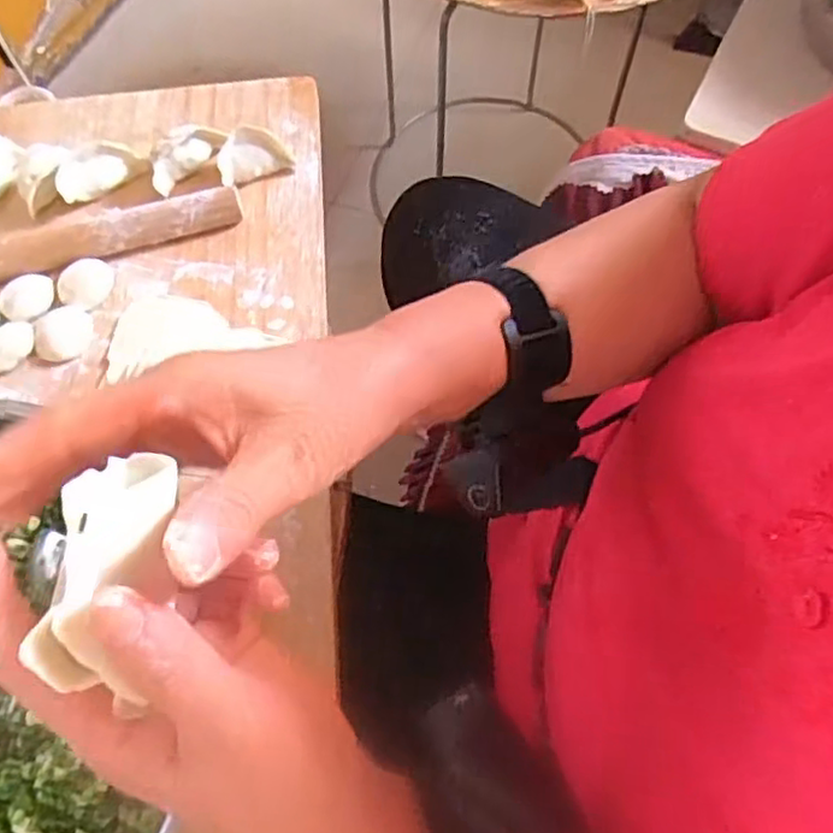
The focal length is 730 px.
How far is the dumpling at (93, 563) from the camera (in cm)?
21.4
